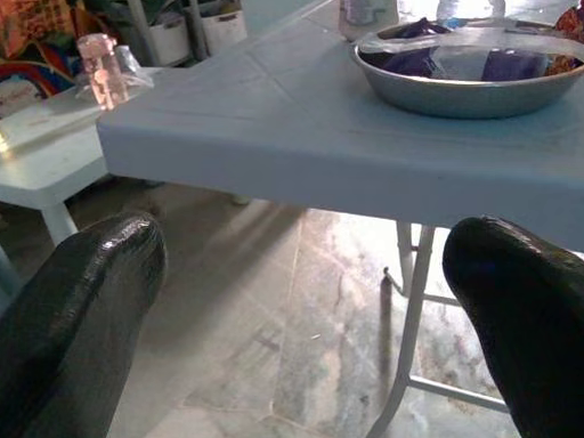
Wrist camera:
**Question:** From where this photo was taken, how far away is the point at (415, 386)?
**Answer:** about 0.814 m

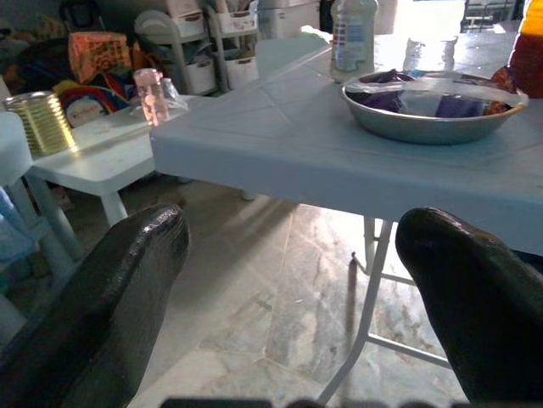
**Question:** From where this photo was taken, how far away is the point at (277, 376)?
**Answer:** about 0.893 m

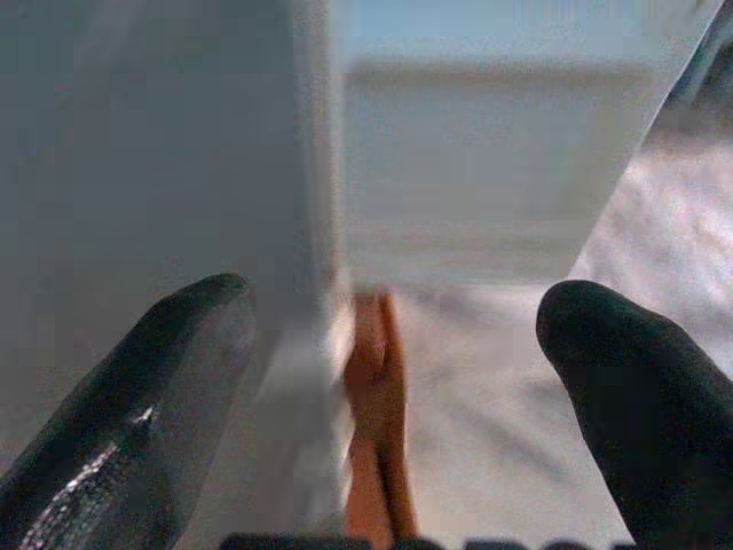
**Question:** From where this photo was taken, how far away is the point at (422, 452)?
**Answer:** about 0.818 m

